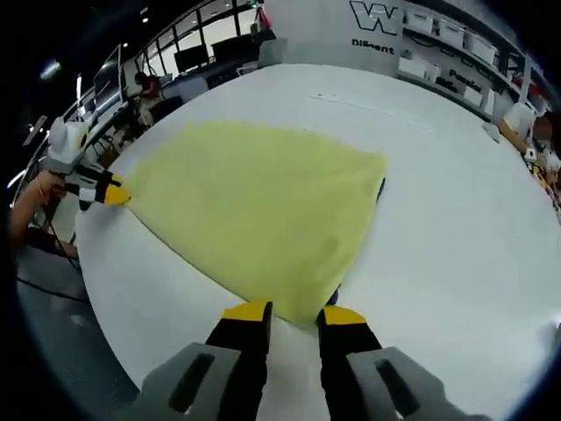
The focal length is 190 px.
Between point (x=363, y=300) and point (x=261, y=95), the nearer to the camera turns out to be point (x=363, y=300).
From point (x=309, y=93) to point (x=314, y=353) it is 486 millimetres.
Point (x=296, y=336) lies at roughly 111 millimetres from the camera.
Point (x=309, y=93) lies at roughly 375 millimetres from the camera.
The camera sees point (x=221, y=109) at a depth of 364 millimetres.
